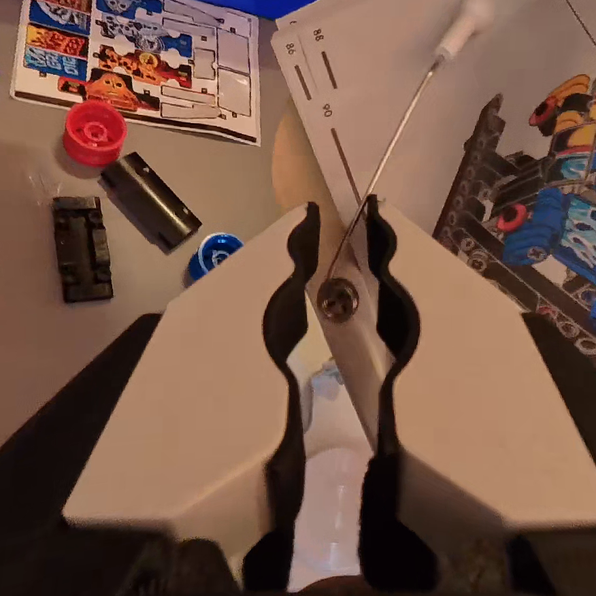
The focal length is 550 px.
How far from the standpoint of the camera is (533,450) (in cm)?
7.1

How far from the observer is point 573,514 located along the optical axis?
63 millimetres

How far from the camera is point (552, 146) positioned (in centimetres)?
12.7

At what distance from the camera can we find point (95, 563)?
0.063m

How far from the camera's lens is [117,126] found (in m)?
0.310

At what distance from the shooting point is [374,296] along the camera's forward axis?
0.145 m

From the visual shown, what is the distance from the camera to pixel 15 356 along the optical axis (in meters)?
0.277
